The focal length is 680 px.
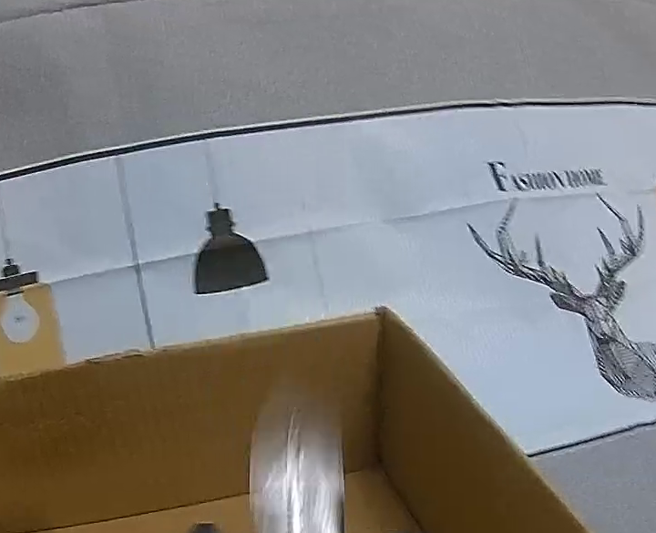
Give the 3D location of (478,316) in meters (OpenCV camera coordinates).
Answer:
(0.122, 0.039, 0.544)

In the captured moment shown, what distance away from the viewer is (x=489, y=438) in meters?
0.260

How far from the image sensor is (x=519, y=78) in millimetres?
609

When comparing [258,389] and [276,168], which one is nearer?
[258,389]

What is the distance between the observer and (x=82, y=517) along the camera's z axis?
1.164 feet

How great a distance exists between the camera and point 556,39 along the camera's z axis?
2.052ft

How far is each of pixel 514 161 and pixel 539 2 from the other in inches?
7.17

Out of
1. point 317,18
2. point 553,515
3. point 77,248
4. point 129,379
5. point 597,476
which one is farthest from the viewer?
point 317,18

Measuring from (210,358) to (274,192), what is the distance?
0.748 ft

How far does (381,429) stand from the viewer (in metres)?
0.382

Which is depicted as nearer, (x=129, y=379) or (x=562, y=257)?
(x=129, y=379)

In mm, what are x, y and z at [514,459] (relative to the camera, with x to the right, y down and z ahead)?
(71, 71, 242)

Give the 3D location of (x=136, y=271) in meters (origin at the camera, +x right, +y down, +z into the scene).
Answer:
(-0.147, 0.001, 0.511)

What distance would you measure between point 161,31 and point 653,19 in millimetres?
521

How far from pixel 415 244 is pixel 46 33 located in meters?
0.347

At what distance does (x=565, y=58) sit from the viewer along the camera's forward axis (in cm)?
62.6

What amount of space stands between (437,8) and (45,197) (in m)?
0.379

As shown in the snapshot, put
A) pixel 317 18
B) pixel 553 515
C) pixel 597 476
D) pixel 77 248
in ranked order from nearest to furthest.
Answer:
pixel 553 515 → pixel 597 476 → pixel 77 248 → pixel 317 18

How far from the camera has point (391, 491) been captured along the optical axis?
0.375m

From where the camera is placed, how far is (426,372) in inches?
12.38

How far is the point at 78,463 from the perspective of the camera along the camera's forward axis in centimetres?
34.1

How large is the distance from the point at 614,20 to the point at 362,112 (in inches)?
12.53
